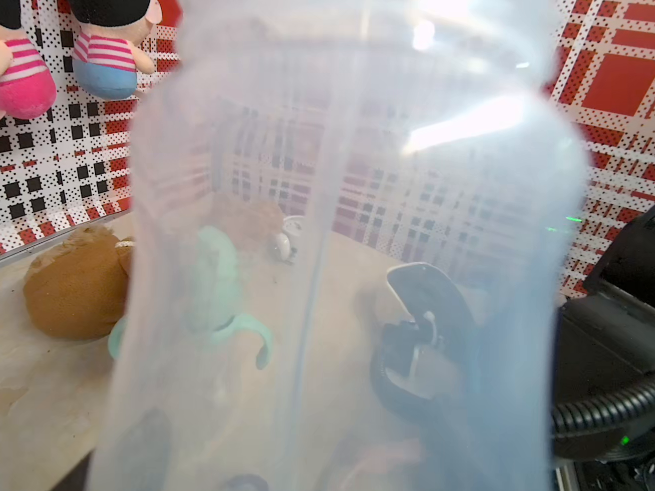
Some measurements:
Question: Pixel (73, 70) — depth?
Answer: 0.447 m

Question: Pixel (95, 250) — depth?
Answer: 0.356 m

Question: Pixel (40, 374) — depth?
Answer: 0.329 m

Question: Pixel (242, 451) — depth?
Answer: 0.183 m

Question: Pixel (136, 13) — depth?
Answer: 0.435 m

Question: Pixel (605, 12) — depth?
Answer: 0.507 m

